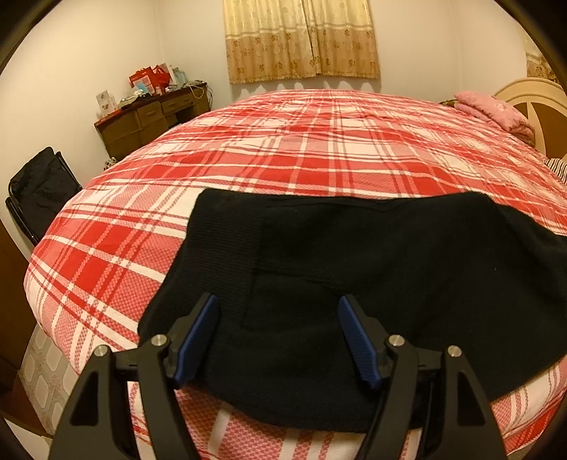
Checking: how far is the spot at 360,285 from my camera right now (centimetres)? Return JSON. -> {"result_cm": 11.3}
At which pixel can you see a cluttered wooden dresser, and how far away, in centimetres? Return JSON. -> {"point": [152, 120], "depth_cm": 130.4}
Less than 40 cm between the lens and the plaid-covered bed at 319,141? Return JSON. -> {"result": true}
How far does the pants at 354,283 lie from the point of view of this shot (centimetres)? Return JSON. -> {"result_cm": 11.3}
